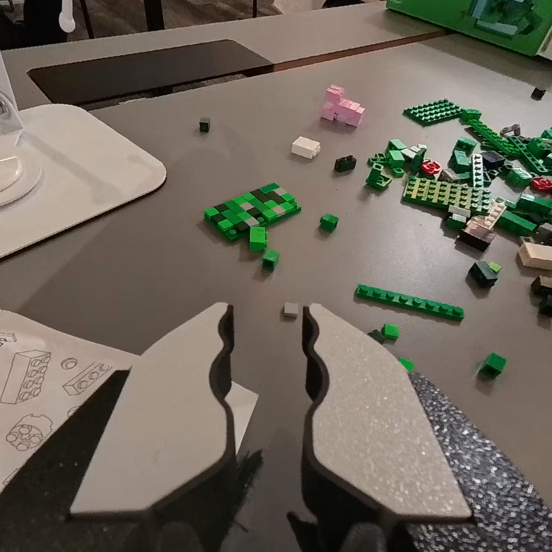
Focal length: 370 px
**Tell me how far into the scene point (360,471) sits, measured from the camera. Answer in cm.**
6.4 cm

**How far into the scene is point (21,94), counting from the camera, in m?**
0.378 m

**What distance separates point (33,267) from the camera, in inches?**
8.6 in

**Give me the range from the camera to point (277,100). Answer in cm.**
41.8 cm

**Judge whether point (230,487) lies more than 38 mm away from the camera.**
Yes

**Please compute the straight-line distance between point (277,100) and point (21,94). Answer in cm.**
24.8 cm

